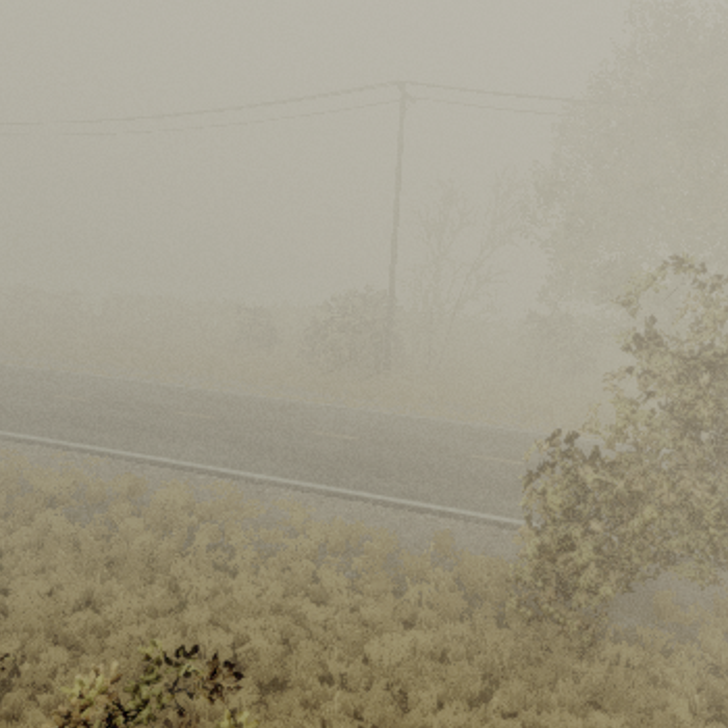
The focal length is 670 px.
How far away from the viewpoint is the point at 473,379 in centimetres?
2851

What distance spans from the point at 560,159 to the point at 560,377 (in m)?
9.86

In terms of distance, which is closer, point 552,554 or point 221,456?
point 552,554

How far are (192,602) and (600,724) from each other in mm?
6989

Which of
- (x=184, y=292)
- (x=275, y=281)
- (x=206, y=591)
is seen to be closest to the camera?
(x=206, y=591)

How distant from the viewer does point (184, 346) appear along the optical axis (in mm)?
34926

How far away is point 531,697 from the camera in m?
9.28

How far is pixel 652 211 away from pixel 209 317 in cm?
2549

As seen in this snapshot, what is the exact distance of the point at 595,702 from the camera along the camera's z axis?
31.8 ft

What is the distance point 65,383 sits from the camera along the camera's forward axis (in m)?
25.6

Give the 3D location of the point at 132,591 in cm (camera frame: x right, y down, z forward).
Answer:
(-411, 407, 1171)

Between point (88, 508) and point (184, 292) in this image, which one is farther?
point (184, 292)

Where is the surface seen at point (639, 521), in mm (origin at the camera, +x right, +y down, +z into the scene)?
(3985, 2288, 9429)

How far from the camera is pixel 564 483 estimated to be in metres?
9.80

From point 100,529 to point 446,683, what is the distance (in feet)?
28.2

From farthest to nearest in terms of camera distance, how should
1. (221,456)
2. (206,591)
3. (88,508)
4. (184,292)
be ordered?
(184,292)
(221,456)
(88,508)
(206,591)

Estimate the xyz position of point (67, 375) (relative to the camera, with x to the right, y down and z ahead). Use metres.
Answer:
(-11.94, 0.53, 27.14)

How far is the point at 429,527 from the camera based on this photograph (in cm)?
1494

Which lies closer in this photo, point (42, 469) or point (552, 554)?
point (552, 554)

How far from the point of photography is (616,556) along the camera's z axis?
10360 mm

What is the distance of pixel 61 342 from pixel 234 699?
28.8m

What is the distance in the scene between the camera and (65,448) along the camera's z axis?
1905cm
